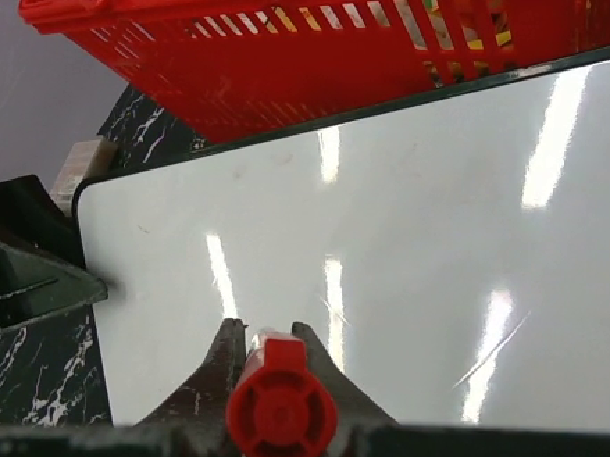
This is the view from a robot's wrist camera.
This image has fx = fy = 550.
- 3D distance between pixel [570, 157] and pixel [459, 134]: 4.7 cm
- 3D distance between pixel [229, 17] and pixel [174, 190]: 11.3 cm
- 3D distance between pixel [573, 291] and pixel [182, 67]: 33.7 cm
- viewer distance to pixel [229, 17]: 34.4 cm
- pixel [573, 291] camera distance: 23.3 cm
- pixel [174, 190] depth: 34.0 cm
